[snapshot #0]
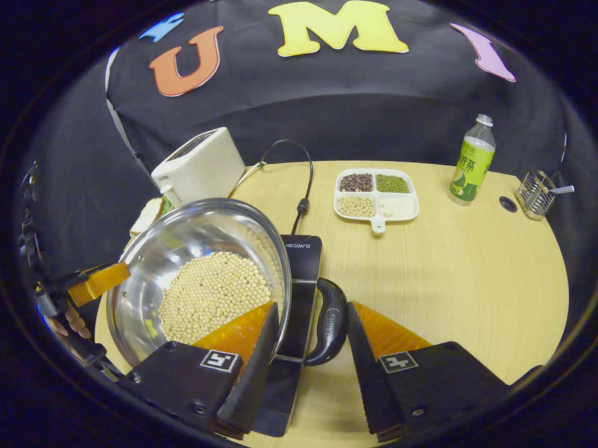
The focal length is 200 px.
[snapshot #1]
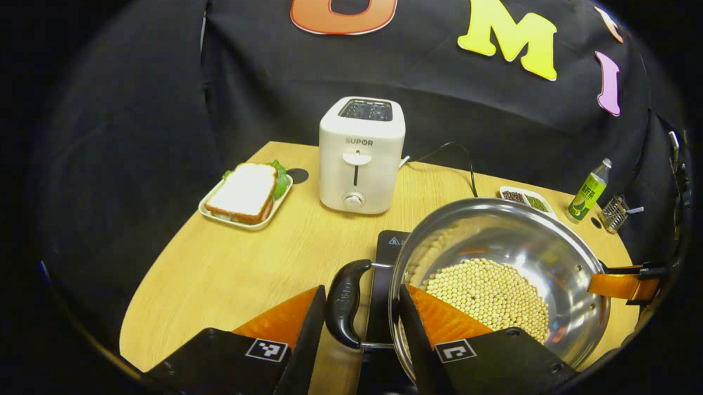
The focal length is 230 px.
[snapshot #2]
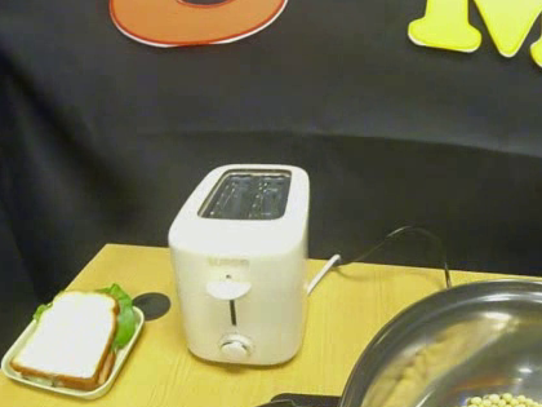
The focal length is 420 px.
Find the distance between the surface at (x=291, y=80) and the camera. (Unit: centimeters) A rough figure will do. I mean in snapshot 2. 56cm.
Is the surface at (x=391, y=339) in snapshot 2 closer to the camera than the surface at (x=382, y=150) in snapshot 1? Yes.
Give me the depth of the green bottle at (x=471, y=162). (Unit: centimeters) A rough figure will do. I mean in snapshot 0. 24cm.
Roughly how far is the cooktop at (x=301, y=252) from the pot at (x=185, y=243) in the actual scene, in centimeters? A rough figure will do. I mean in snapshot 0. 18cm.
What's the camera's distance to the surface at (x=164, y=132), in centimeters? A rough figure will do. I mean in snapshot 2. 59cm.
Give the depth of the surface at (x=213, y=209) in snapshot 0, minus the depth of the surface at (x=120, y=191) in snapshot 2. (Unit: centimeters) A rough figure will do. -38cm.
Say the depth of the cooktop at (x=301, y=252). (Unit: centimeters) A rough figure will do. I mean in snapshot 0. 26cm.
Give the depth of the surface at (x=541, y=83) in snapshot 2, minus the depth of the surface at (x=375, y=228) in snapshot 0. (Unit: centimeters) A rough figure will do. 21cm.
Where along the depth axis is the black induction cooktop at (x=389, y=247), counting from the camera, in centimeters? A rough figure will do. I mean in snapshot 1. 26cm.
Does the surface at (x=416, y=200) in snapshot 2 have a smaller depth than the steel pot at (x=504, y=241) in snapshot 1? No.
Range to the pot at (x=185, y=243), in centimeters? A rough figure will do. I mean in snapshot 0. 27cm.
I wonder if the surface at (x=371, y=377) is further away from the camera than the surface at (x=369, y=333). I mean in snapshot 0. No.
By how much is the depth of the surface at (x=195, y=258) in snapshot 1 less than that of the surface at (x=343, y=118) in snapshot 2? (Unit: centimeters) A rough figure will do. 33cm.
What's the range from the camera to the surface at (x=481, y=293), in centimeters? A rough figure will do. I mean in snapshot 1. 18cm.
